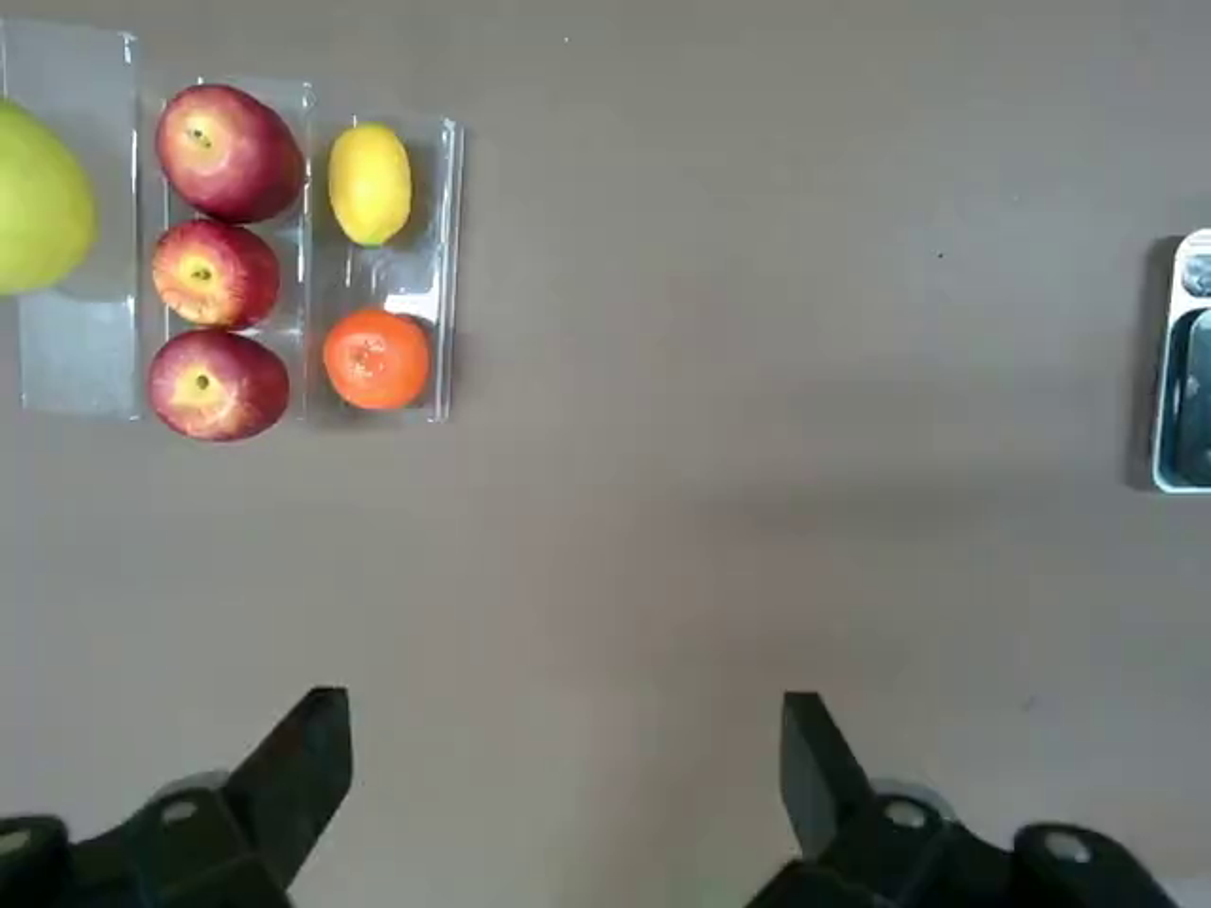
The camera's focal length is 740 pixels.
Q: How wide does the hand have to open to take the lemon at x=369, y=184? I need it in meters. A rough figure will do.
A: Best guess: 0.06 meters.
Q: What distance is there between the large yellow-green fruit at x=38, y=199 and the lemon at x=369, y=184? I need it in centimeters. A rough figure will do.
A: 19 centimeters
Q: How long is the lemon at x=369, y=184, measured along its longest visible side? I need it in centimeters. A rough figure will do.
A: That's around 9 centimeters.
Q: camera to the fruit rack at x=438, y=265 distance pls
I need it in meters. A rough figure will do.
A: The fruit rack at x=438, y=265 sits about 0.58 meters away.
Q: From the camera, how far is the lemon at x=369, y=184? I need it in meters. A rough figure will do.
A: About 0.51 meters from the camera.
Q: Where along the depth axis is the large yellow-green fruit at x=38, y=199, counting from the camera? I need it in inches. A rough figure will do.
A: I'd estimate 15 inches.
